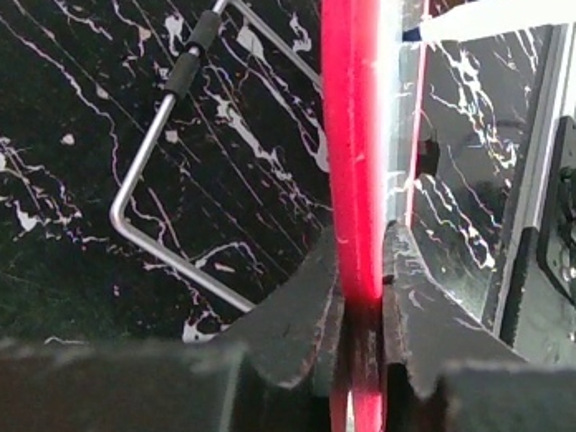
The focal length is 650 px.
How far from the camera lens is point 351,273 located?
100 mm

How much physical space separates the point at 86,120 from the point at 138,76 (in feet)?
0.11

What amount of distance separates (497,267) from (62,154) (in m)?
0.34

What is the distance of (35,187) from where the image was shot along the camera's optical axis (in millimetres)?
253

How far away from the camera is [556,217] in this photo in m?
0.56

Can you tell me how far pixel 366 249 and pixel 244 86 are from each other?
0.26 meters

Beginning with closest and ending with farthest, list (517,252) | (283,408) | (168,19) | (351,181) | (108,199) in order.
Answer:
(283,408) → (351,181) → (108,199) → (168,19) → (517,252)

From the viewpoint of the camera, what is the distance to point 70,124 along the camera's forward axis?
267 mm

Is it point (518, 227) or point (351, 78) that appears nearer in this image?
point (351, 78)

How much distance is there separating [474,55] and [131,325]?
38.7 cm

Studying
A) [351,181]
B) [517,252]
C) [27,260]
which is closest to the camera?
[351,181]

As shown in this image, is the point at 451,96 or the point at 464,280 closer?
the point at 464,280

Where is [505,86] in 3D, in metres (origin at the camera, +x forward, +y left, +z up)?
(0.563, -0.198, 0.117)

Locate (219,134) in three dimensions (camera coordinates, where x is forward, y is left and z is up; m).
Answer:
(0.319, 0.033, 0.040)

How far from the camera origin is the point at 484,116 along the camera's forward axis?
20.50 inches

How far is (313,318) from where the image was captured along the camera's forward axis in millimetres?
96

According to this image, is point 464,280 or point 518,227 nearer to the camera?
point 464,280

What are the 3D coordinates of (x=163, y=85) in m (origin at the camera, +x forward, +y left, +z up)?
(0.302, 0.057, 0.061)

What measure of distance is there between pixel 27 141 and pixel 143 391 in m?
0.24

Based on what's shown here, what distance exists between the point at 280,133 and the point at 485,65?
10.92 inches

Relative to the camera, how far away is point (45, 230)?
0.25 m

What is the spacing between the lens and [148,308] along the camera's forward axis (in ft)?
0.91

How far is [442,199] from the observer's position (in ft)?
1.47
